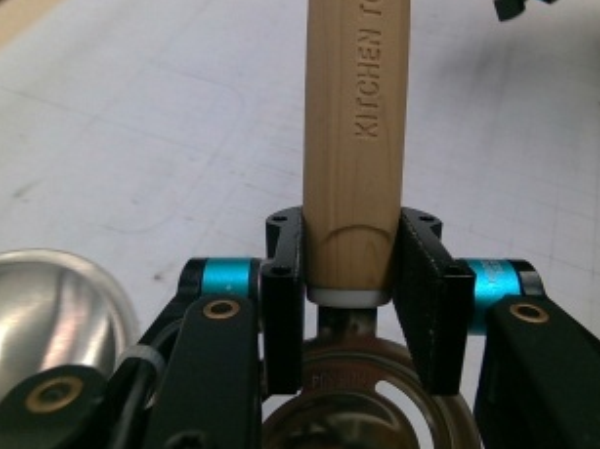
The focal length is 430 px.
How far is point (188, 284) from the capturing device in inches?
3.04

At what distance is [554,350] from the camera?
0.058 m

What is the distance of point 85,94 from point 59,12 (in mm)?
128

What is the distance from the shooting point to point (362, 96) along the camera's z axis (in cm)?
8.5

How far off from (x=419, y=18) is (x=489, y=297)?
1.253 feet

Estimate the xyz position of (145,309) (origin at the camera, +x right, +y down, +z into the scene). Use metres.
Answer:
(-0.084, 0.046, 0.232)

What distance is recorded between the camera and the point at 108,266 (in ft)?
0.809

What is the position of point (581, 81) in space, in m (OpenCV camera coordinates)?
(0.228, -0.117, 0.336)

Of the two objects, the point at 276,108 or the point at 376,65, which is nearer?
the point at 376,65

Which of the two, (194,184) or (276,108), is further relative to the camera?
(276,108)

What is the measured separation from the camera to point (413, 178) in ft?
0.921

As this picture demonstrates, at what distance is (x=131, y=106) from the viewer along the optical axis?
322 millimetres

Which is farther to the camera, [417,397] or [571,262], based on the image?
[571,262]

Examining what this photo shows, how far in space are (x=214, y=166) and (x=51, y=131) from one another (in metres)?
0.126

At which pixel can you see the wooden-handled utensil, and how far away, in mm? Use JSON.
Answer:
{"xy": [354, 133], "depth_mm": 86}

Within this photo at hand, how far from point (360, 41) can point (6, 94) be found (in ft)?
1.147

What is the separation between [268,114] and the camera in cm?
31.7

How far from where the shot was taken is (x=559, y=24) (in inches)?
14.94
